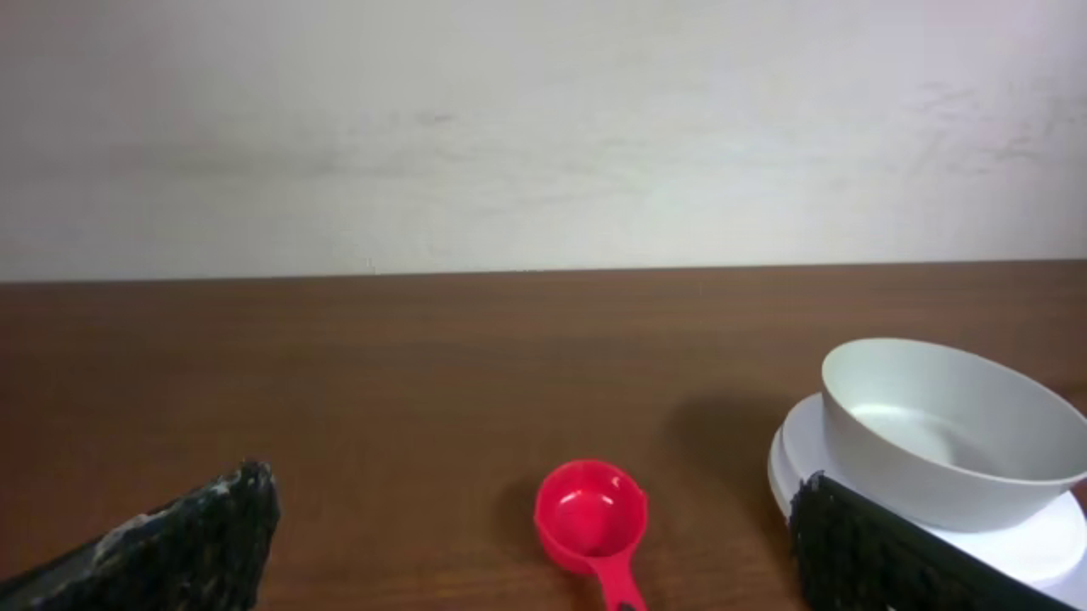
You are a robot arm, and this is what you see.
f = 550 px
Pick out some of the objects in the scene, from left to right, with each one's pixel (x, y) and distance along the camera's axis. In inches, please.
red measuring spoon: [590, 516], 12.1 in
white bowl: [936, 435], 12.7 in
white plate: [1041, 550], 10.1 in

